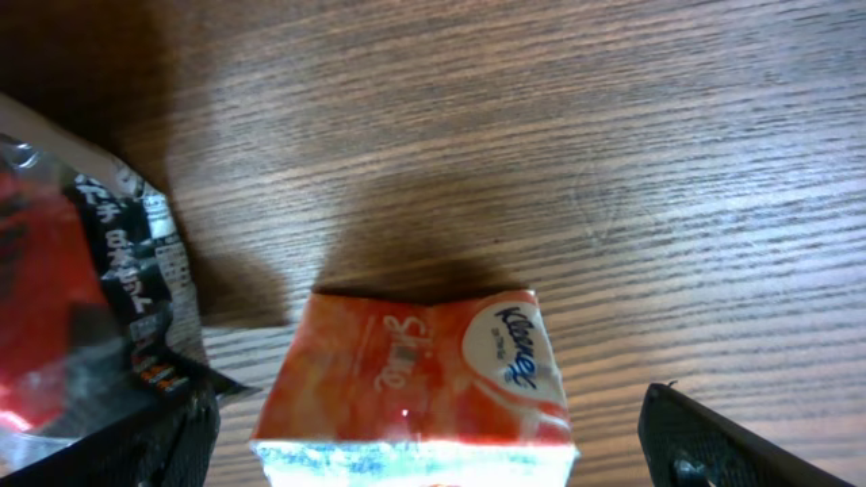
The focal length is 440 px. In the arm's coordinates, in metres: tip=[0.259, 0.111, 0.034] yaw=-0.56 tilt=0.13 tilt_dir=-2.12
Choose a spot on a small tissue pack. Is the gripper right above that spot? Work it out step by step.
Small tissue pack: at (413, 372)
Going straight down, the gripper lands at: (429, 274)
Error right in the image ≈ -0.004 m
Error up in the image ≈ -0.007 m
Image right, in the arm's axes = (cos(yaw), sin(yaw)) = (cos(-0.56), sin(-0.56)) = (0.847, -0.531)
Image up, in the arm's axes = (-sin(yaw), cos(yaw)) = (0.531, 0.847)
Move = error right × image right + error up × image up = -0.004 × (0.847, -0.531) + (-0.007) × (0.531, 0.847) = (-0.007, -0.004) m
Target = tip + move = (0.259, 0.111) + (-0.007, -0.004) = (0.252, 0.107) m
Distance to move = √((-0.007)² + (-0.004)²) = 0.008 m
Lined up (within 0.02 m)? 0.008 < 0.02, so yes
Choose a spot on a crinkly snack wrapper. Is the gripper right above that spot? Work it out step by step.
Crinkly snack wrapper: at (81, 298)
Going straight down, the gripper lands at: (429, 274)
Error right in the image ≈ -0.086 m
Error up in the image ≈ 0.011 m (as if seen from straight overhead; perspective puts the point's pixel below the landing spot)
Image right, in the arm's axes = (cos(yaw), sin(yaw)) = (cos(-0.56), sin(-0.56)) = (0.847, -0.531)
Image up, in the arm's axes = (-sin(yaw), cos(yaw)) = (0.531, 0.847)
Move = error right × image right + error up × image up = -0.086 × (0.847, -0.531) + 0.011 × (0.531, 0.847) = (-0.067, 0.055) m
Target = tip + move = (0.259, 0.111) + (-0.067, 0.055) = (0.192, 0.166) m
Distance to move = √((-0.067)² + 0.055²) = 0.087 m
Lined up (within 0.02 m)? 0.087 ≥ 0.02, so no
